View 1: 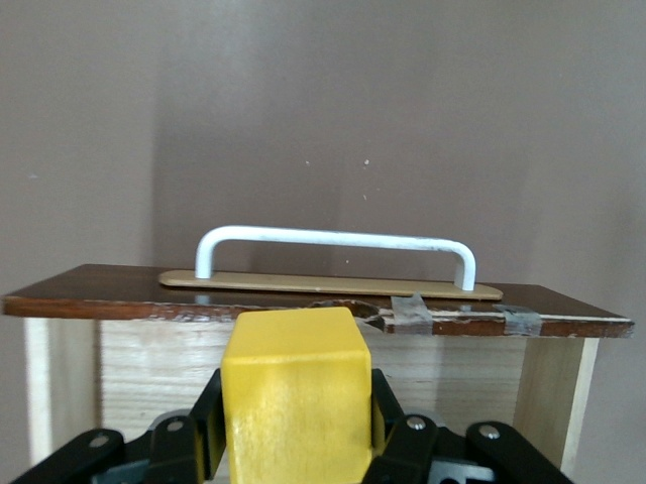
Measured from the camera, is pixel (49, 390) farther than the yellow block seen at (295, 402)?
Yes.

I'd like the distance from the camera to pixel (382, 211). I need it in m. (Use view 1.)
0.377 metres.

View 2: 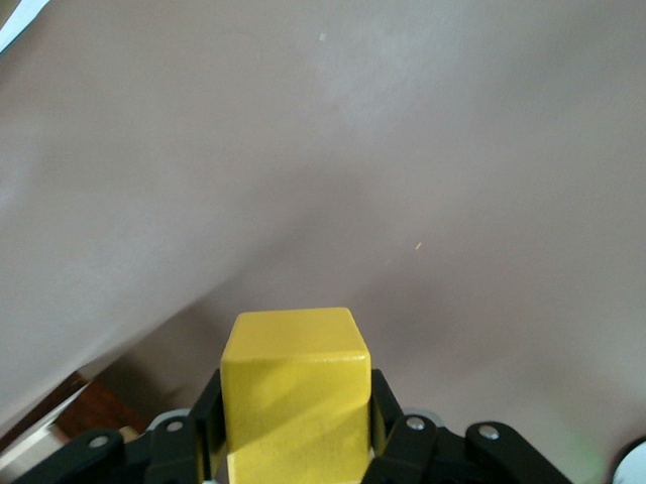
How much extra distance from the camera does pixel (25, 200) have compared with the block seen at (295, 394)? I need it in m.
0.380 metres.

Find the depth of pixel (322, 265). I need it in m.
0.517 metres.

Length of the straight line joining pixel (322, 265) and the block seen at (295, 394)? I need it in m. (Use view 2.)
0.393 metres.

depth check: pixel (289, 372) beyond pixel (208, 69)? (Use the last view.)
No.

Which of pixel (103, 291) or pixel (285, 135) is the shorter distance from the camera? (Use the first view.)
Pixel (103, 291).

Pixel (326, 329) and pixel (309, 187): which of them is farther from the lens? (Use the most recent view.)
Pixel (309, 187).

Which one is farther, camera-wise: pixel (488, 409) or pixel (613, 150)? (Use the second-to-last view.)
Pixel (613, 150).

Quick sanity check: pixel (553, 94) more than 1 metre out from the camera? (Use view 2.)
No.

